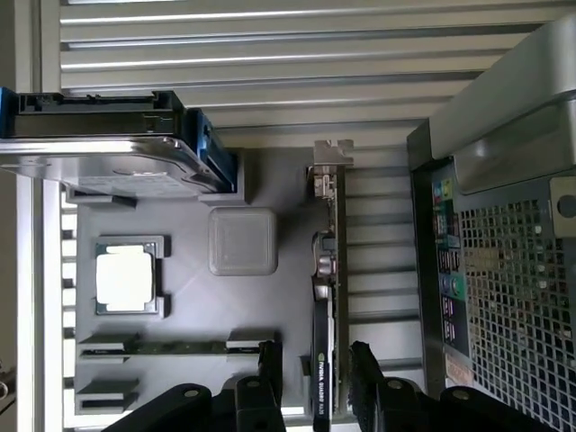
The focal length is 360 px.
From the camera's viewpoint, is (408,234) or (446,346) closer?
(446,346)

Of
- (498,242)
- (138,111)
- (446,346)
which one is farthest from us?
(446,346)

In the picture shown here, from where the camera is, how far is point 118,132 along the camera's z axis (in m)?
0.140

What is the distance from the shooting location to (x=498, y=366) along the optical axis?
0.203 m

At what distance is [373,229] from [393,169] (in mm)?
53

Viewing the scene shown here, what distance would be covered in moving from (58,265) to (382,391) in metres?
0.291

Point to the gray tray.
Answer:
[188, 314]

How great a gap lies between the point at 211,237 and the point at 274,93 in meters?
0.196

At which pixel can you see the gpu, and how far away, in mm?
(325, 269), 215 mm

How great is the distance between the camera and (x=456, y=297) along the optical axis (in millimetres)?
250

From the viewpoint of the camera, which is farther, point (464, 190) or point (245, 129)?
point (245, 129)

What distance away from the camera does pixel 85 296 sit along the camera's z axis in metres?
0.280

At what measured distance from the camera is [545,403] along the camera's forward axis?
16.8cm

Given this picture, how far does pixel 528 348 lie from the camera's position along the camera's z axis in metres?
0.176

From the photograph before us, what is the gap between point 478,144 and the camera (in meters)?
0.209

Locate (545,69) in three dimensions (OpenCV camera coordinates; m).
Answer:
(0.102, -0.059, 0.138)

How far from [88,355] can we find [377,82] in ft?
1.033

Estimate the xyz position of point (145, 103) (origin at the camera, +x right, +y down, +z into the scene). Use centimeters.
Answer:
(-5.7, -4.7, 14.0)

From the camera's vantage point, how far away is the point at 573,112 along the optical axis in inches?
5.37
